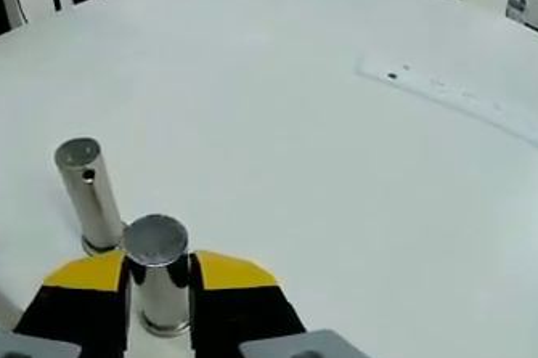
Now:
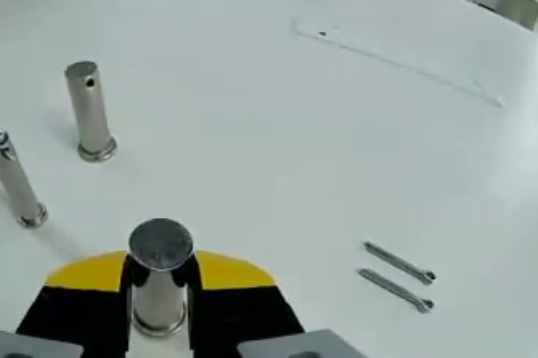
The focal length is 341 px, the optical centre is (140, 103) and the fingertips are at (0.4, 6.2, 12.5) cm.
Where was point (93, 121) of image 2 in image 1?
[104, 213]
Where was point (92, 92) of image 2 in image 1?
[94, 183]
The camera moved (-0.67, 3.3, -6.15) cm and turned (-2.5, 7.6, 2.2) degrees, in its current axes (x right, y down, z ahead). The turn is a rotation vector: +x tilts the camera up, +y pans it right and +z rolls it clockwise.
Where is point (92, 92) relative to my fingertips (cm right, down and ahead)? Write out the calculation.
In image 1: (94, 183)
Lens distortion: small
With the camera's turn undone = (94, 183) rotated by (2.5, -7.6, -2.2) degrees = (50, 172)
Parallax in y = 172 - 92 = 80 px
Pixels from centre = 172 - 103 = 69 px
Depth = (focal length * move down - pixels from centre * move ahead) / parallax = (341 * 3.3 - 69 * (-6.15)) / 80 = (1125.3 - (-424.35)) / 80 = 1549.65 / 80 = 19.4 cm
Right of the camera = (x - centre x) * depth / focal length = (92 - 140) * 19.4 / 341 = -2.7 cm
Down from the camera = (y - centre y) * depth / focal length = (92 - 103) * 19.4 / 341 = -0.6 cm
From the fingertips = (right, down, depth) - fingertips = (-2.7, -0.6, 19.4) - (0.4, 6.2, 12.5) = (-3.1, -6.8, 6.9) cm
If I closed now, would that point be between the fingertips? no
